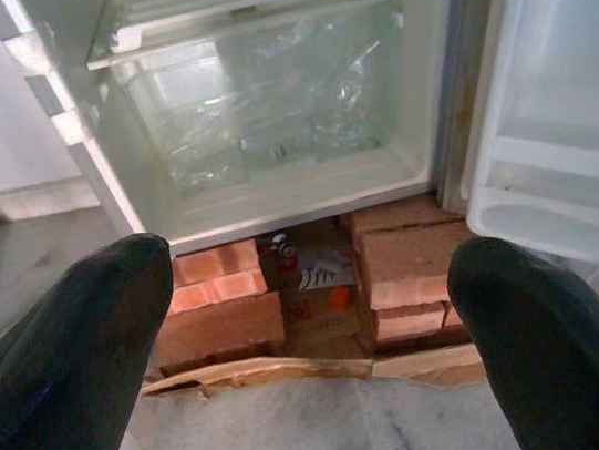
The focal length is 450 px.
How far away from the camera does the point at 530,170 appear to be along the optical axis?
430 millimetres

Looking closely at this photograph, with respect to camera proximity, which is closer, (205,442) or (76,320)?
(76,320)

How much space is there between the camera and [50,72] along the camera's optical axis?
421 mm

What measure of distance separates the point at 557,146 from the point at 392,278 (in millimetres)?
247

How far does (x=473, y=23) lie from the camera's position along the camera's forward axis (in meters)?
0.416

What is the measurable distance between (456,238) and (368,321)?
0.179 meters

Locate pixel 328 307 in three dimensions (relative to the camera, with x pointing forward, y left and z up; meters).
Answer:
(0.770, -0.048, -0.140)

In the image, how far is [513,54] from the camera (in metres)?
0.373

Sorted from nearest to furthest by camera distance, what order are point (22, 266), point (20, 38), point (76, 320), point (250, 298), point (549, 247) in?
point (76, 320) → point (20, 38) → point (549, 247) → point (250, 298) → point (22, 266)

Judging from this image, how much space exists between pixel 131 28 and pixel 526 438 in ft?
1.770

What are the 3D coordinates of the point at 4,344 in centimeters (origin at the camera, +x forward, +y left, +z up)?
(6.1, 4.1, -1.7)

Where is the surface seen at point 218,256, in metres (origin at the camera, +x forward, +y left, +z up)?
(0.666, 0.119, -0.047)

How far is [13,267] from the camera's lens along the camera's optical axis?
938 mm

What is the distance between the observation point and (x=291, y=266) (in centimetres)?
84.0

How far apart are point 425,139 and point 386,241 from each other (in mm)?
143

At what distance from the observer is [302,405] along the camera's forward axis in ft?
2.197

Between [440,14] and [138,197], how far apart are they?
0.405 m

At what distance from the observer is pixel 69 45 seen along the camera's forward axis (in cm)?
46.0

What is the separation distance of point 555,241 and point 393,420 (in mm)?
341

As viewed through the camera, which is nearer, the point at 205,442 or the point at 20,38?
the point at 20,38

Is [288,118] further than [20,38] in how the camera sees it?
Yes

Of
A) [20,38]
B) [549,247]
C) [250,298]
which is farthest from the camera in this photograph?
[250,298]

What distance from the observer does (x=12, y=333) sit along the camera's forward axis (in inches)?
2.47
